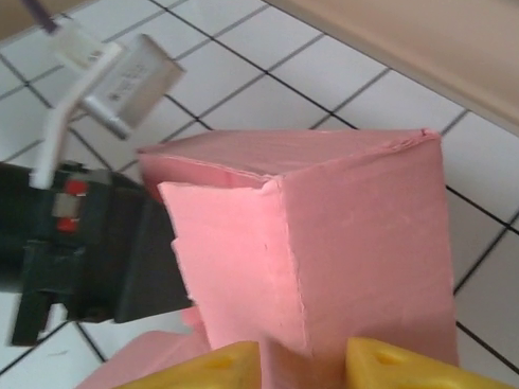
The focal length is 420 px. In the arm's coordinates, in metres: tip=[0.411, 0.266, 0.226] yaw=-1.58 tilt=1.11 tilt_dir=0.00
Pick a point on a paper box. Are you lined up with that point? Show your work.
Paper box: at (311, 245)
Going straight down, the gripper lands at: (303, 361)
Error right in the image ~ 0.003 m
Error up in the image ~ 0.014 m
Image right, in the arm's axes = (cos(yaw), sin(yaw)) = (cos(-1.58), sin(-1.58)) = (-0.009, -1.000)
Image up, in the arm's axes = (-sin(yaw), cos(yaw)) = (1.000, -0.009)
Move = error right * image right + error up * image up = 0.003 * (-0.009, -1.000) + 0.014 * (1.000, -0.009) = (0.014, -0.003) m
Goal = tip + move = (0.411, 0.266) + (0.014, -0.003) = (0.425, 0.263) m
Distance to move = sqrt(0.014**2 + (-0.003)**2) = 0.014 m
Lined up (within 0.02 m)? 0.014 < 0.02, so yes
